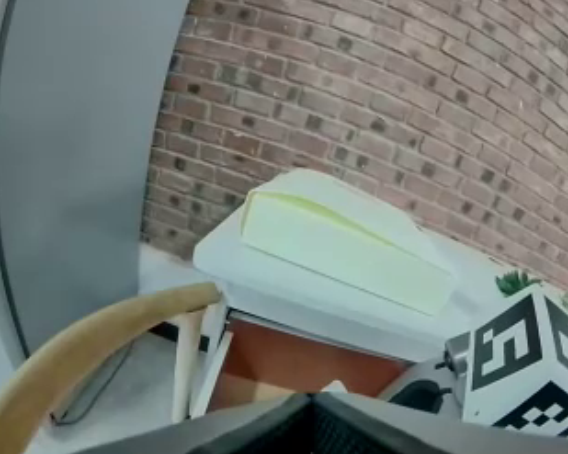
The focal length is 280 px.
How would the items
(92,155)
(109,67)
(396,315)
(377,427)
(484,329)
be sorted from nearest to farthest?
(377,427), (484,329), (396,315), (109,67), (92,155)

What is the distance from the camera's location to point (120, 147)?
65.6 cm

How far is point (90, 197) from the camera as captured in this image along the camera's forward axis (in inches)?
23.51

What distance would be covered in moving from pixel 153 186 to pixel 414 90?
0.87 m

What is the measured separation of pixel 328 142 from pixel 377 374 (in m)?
0.64

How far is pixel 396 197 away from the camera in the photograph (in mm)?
819

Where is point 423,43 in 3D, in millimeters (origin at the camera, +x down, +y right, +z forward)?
(-539, 385, 674)

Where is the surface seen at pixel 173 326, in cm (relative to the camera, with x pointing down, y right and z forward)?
(38.3, -44.1, 101.9)

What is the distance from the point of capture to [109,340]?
20.8 cm

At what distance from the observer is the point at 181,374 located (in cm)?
34.4

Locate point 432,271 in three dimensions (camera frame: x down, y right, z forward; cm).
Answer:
(4.5, 15.8, 26.8)

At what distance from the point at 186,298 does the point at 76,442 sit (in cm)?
78.8

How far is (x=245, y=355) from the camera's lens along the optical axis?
1.303ft

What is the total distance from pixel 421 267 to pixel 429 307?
0.06 m

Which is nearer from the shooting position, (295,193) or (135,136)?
(295,193)

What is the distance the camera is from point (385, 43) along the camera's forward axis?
2.271 ft

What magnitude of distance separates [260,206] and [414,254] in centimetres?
16.8

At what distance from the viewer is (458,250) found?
754mm

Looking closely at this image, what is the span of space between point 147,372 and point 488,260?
1245 mm

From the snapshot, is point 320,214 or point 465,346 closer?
point 465,346

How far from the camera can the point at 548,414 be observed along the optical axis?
8.5 cm

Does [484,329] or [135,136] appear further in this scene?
[135,136]

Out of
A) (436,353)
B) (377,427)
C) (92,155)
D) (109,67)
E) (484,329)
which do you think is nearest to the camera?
(377,427)
